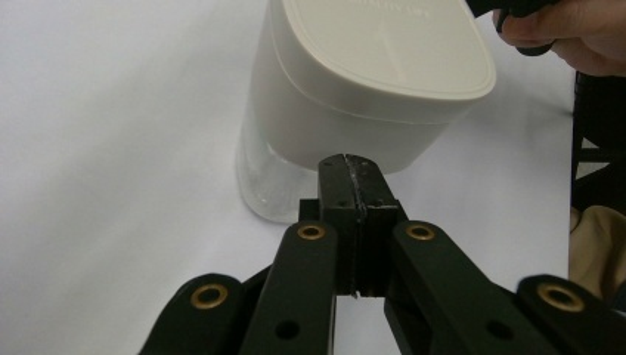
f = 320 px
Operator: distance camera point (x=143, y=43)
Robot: 0.206 m
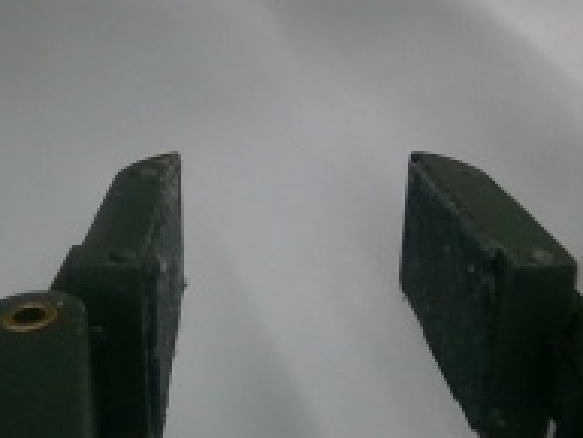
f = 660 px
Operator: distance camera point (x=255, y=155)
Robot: 0.222 m
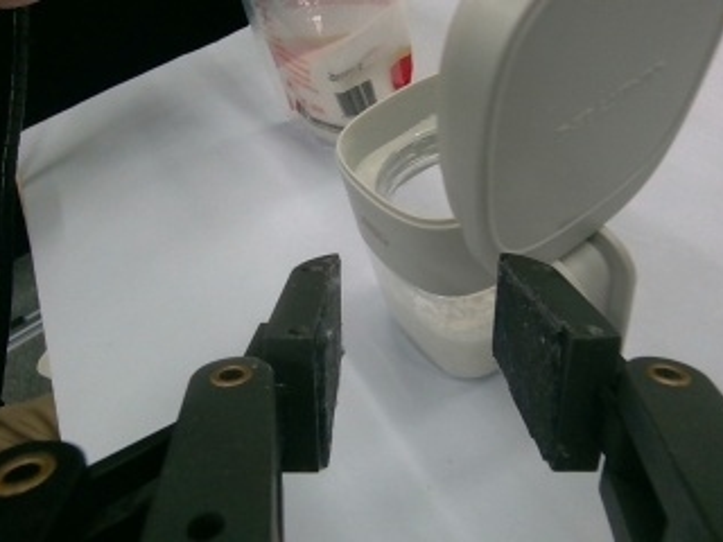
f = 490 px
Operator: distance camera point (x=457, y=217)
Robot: 0.108 m
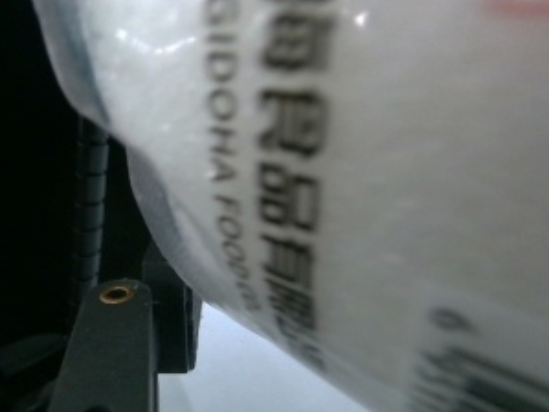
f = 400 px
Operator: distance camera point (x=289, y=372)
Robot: 0.248 m
